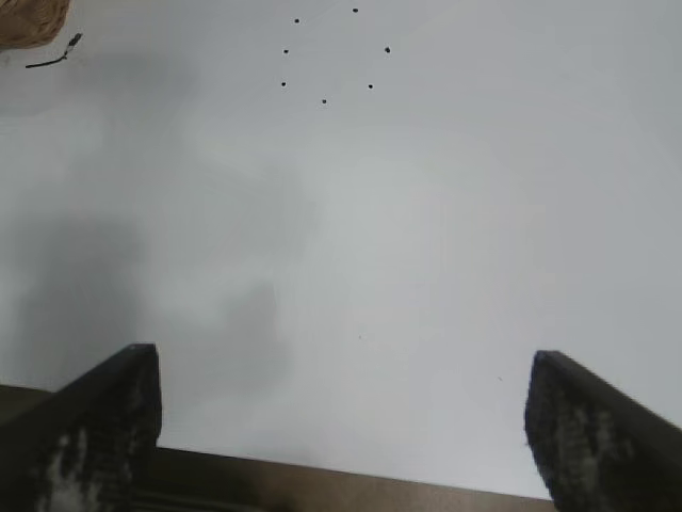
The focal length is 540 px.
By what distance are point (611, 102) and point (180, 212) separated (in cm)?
35.6

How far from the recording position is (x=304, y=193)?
1.350ft

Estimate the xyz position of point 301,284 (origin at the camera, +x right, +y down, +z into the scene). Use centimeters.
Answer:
(-3.0, 2.8, 37.4)

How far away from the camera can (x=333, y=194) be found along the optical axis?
16.17 inches

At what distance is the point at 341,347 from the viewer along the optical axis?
0.352 meters

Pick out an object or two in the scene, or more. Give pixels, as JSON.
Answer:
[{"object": "basket", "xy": [27, 21]}]

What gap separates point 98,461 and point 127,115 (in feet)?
1.341

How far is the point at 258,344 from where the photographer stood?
0.353 m

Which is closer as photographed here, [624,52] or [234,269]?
[234,269]

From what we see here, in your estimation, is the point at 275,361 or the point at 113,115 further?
the point at 113,115

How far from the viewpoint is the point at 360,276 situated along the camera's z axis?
37.7cm

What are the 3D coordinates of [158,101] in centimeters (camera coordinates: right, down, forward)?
(-15.4, -11.8, 45.6)

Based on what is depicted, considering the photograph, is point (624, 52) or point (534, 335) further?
point (624, 52)

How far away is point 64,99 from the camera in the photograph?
0.456 m

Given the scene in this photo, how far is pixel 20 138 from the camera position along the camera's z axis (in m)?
0.437

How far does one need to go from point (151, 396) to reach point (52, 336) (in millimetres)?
290

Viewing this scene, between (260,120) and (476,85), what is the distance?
0.184m

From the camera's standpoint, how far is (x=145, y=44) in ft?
1.602
